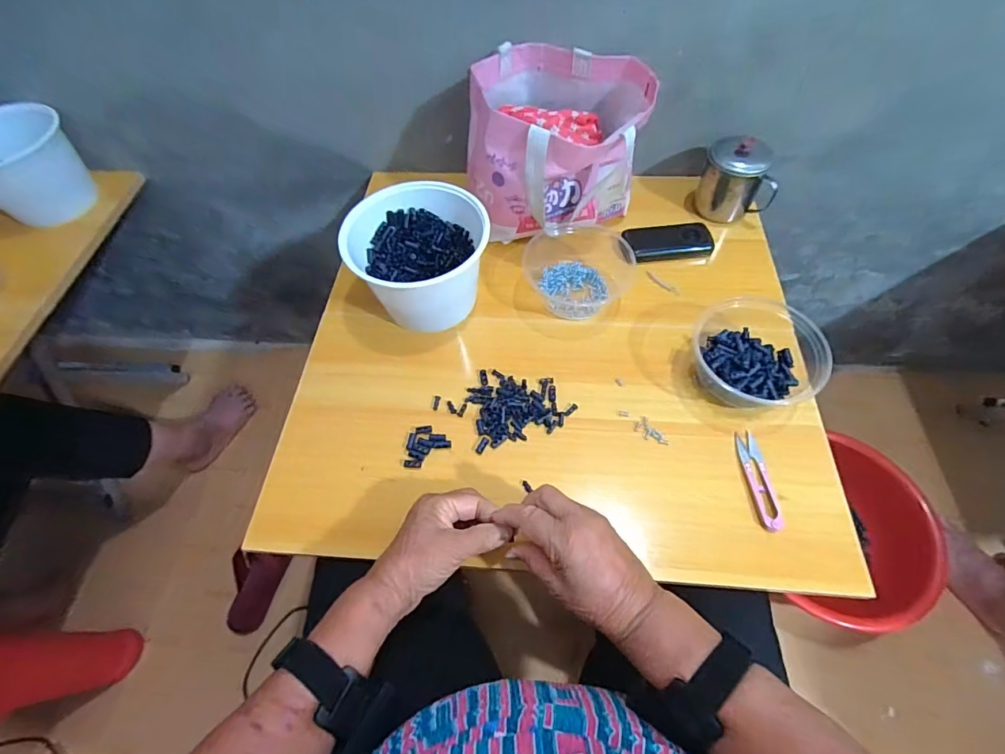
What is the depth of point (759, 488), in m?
0.464
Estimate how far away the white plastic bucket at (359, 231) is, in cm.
57.4
